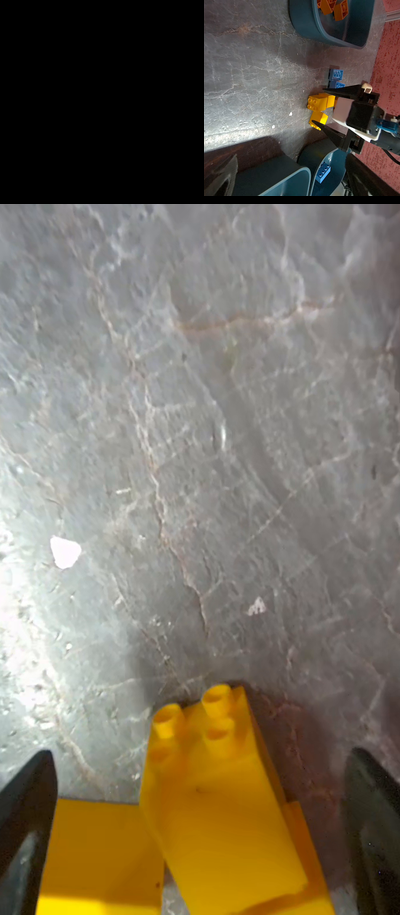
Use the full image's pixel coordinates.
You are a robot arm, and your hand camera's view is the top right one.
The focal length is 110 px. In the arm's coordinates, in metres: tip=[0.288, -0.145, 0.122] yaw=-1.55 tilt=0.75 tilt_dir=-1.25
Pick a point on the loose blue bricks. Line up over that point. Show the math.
Loose blue bricks: at (336, 75)
Spot straight below the gripper: (242, 116)
Gap right in the picture ≈ 0.275 m
Gap up in the picture ≈ 0.048 m
Picture right, in the arm's axes = (cos(yaw), sin(yaw)) = (cos(-1.55), sin(-1.55)) = (0.021, -1.000)
Picture up, in the arm's axes = (-sin(yaw), cos(yaw)) = (1.000, 0.021)
Move = gap right × picture right + gap up × picture up = 0.275 × (0.021, -1.000) + 0.048 × (1.000, 0.021) = (0.054, -0.274) m
Target = tip + move = (0.288, -0.145) + (0.054, -0.274) = (0.342, -0.419) m
Length of the move = √(0.054² + (-0.274)²) = 0.279 m
Lined up before the move (within 0.02 m)? 0.279 ≥ 0.02, so no
